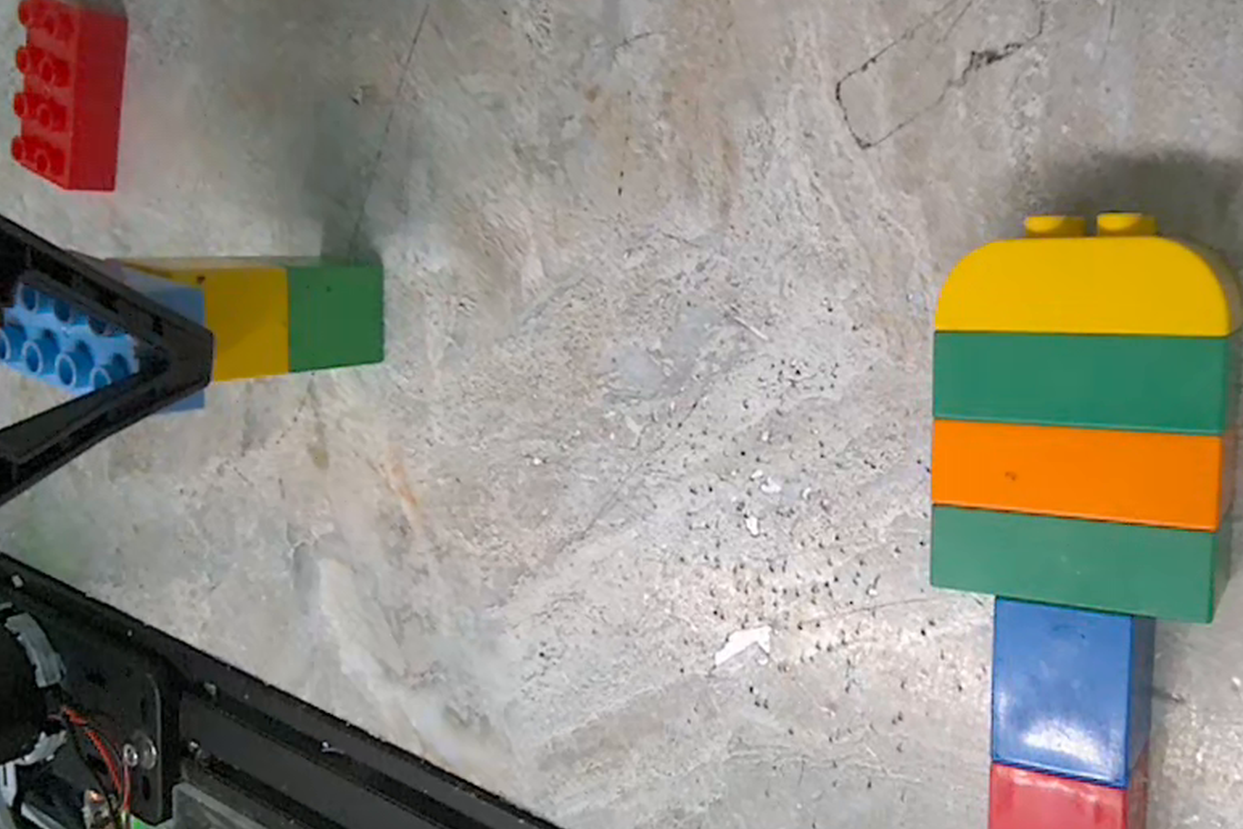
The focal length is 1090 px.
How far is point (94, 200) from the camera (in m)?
0.444
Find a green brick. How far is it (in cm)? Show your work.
Pixel: (1039, 557)
Edges: (930, 550), (1220, 579)
Apparent size = sqrt((1220 - 930)^2 + (579 - 550)^2) = 291 px
True size: about 6.3 cm
Depth = focal length * true size / apparent size = 1090 * 6.3 / 291 = 23.6 cm
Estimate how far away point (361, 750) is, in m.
0.419
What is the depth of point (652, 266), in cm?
32.1
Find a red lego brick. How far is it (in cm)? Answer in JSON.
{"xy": [1060, 826], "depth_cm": 25.6}
